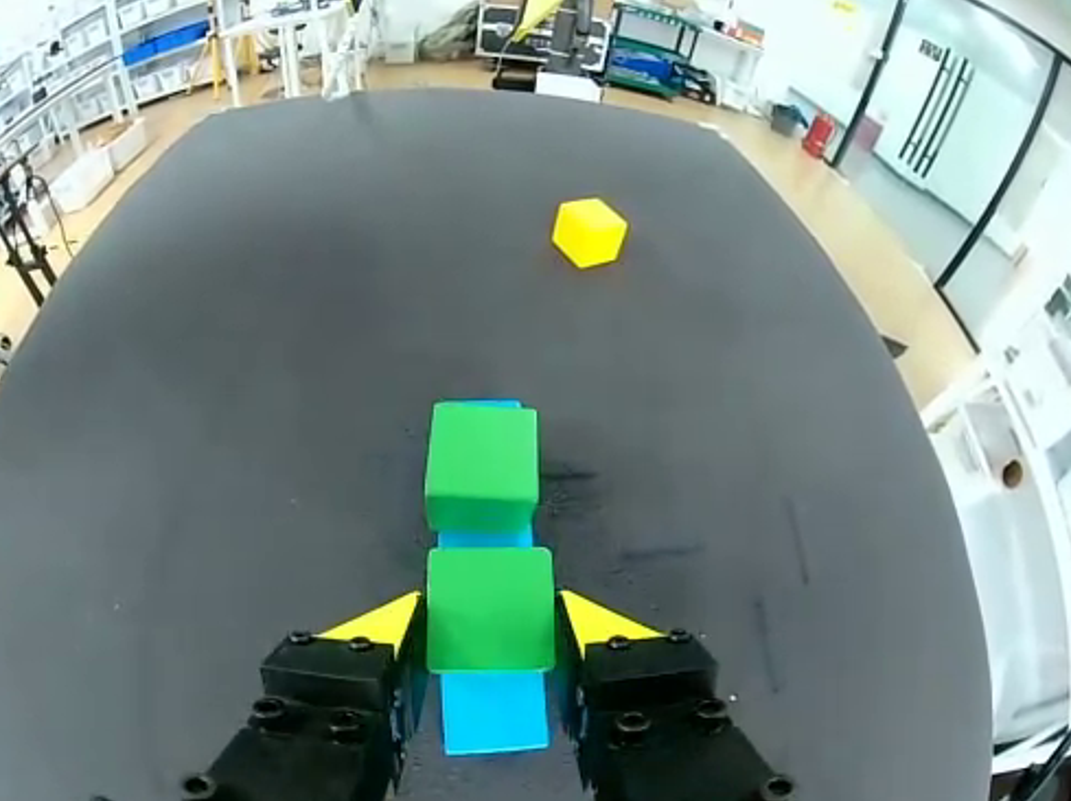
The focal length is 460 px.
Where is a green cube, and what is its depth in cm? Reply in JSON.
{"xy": [489, 598], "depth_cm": 10.2}
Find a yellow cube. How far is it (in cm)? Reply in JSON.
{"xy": [588, 233], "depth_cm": 24.7}
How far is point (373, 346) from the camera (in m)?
0.22
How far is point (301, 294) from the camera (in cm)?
23.2
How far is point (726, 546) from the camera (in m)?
0.18
